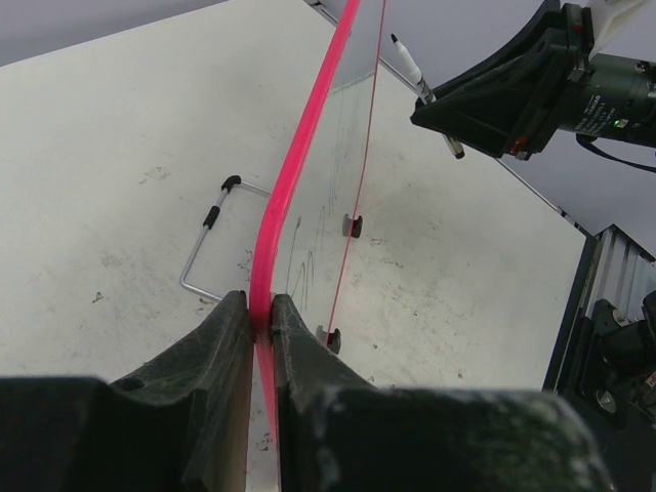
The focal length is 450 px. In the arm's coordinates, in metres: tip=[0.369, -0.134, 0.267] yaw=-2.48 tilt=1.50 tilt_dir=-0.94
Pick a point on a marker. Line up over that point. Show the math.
Marker: pixel (423, 91)
Where the gripper would land: (150, 447)
Gap right in the picture ≈ 0.153 m
Gap up in the picture ≈ 0.250 m
Picture right, in the arm's axes = (cos(yaw), sin(yaw)) = (cos(-2.48), sin(-2.48)) = (-0.789, -0.614)
Picture up, in the arm's axes = (-sin(yaw), cos(yaw)) = (0.614, -0.789)
Move = gap right × picture right + gap up × picture up = 0.153 × (-0.789, -0.614) + 0.250 × (0.614, -0.789) = (0.033, -0.291) m
Target = tip + move = (0.369, -0.134) + (0.033, -0.291) = (0.402, -0.425) m
Length of the move = √(0.033² + (-0.291)²) = 0.293 m
Lined up before moving (within 0.02 m)? 0.293 ≥ 0.02, so no
